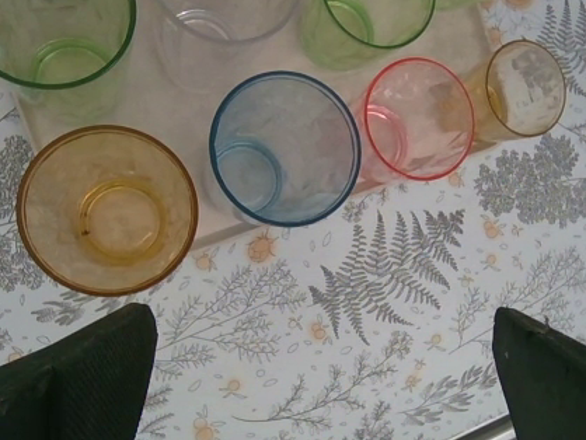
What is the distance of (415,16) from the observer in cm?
39.2

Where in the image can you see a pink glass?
(418,117)

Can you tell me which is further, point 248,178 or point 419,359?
point 419,359

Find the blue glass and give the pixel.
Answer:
(285, 149)

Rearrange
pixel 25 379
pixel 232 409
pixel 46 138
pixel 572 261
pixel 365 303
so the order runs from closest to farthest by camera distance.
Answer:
1. pixel 25 379
2. pixel 46 138
3. pixel 232 409
4. pixel 365 303
5. pixel 572 261

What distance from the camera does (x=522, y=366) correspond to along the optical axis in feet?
0.40

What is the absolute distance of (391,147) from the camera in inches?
17.57

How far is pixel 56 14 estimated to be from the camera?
35.6cm

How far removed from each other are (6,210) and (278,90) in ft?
0.70

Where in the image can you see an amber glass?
(107,208)

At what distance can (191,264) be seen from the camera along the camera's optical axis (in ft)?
1.37

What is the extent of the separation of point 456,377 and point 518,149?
21.6cm

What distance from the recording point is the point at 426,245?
1.542 ft

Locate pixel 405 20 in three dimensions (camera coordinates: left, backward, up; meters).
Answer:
(-0.084, -0.408, 0.147)

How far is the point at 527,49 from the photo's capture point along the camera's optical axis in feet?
1.37

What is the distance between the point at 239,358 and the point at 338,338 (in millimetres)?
83

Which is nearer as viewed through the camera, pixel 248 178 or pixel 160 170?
pixel 160 170

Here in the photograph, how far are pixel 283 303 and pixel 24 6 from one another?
263mm

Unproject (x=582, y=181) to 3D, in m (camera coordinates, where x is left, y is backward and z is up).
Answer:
(-0.279, -0.517, 0.037)

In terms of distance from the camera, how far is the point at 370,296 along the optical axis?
454 millimetres
